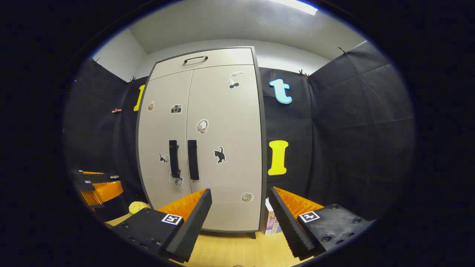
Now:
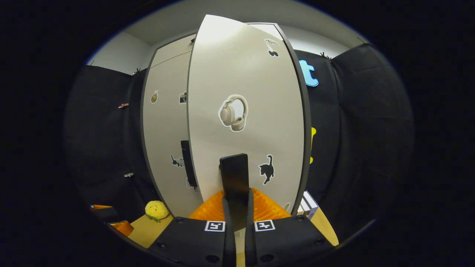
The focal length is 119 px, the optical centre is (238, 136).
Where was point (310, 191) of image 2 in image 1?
hidden
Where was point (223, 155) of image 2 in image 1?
[197, 140]
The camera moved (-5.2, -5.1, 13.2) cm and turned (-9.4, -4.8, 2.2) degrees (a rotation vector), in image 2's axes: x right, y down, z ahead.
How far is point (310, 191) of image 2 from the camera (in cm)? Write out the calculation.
Same point in image 1: hidden, so can't triangulate
Depth ≈ 61.1 cm
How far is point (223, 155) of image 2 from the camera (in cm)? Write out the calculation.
Same point in image 1: (197, 140)
Lens distortion: small
Corrected for the turn = (197, 140) rotated by (9.4, 4.8, -2.2) degrees = (207, 122)
Parallax in y = 122 − 155 = -33 px
Pixels from centre = 122 − 136 = -14 px
Depth = (focal length × move down − pixels from centre × move ahead) ÷ parallax = (119 × (-5.1) − (-14) × 13.2) ÷ (-33) = (-606.9 − (-184.8)) ÷ (-33) = -422.1 ÷ (-33) = 12.8 cm
